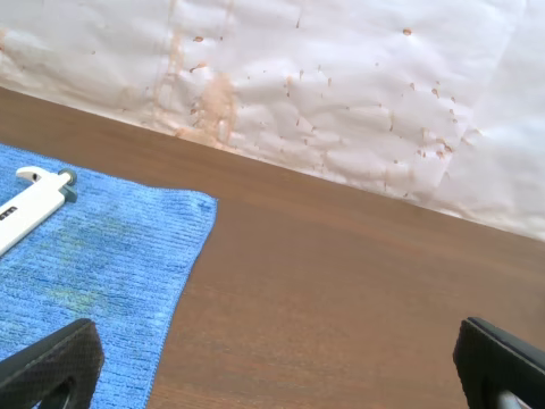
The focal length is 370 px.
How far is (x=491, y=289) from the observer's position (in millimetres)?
473

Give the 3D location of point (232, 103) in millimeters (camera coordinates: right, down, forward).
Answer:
(-65, -161, 590)

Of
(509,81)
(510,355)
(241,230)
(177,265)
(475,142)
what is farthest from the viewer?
(475,142)

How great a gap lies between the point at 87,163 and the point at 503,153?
2.050ft

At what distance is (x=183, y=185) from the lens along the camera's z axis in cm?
48.6

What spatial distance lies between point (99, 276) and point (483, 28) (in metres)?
0.585

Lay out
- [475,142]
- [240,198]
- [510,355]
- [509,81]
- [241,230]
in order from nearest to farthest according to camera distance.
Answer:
[510,355] → [241,230] → [240,198] → [509,81] → [475,142]

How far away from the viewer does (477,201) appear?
0.634 meters

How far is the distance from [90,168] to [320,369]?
0.362 m

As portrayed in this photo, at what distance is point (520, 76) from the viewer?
21.49 inches

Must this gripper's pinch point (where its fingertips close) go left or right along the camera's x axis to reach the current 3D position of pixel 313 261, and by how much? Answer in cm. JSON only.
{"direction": "right", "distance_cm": 4.8}

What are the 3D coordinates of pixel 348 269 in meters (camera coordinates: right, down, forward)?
(0.087, 0.076, 0.426)

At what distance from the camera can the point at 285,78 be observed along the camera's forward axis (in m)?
0.569

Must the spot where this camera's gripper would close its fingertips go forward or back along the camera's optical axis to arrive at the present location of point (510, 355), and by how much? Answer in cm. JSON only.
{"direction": "back", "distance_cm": 2.4}

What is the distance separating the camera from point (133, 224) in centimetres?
38.7

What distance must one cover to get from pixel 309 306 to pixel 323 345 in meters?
0.046

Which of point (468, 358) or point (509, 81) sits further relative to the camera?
point (509, 81)

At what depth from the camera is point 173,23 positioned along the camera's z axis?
1.781ft

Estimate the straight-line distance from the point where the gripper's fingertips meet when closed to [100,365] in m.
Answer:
0.048

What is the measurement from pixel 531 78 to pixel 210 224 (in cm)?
51.6

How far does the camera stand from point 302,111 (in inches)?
23.18

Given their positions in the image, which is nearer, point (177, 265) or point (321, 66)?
point (177, 265)

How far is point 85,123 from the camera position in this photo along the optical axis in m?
0.566

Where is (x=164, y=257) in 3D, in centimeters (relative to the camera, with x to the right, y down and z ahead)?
(-10.5, 5.1, 35.7)

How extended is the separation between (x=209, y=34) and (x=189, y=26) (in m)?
0.032

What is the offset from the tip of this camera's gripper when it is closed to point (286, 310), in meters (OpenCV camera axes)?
(0.014, 0.063, 0.248)

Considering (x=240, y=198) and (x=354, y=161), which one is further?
(x=354, y=161)
